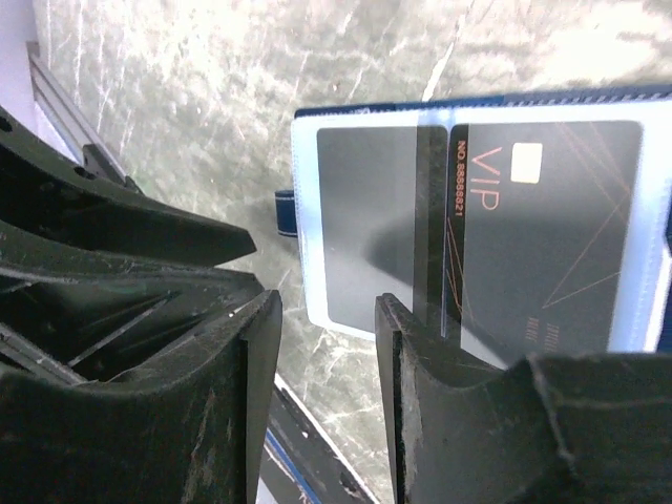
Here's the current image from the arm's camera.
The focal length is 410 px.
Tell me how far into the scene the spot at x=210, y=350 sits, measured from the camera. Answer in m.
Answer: Depth: 0.091 m.
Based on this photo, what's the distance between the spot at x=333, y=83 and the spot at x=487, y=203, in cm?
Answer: Best guess: 8.9 cm.
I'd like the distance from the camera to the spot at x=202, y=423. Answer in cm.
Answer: Looks like 6.5 cm.
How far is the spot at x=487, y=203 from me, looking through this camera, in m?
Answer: Around 0.130 m.
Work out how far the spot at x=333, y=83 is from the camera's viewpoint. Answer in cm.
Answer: Close to 17.8 cm.
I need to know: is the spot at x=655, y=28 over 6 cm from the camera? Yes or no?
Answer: yes
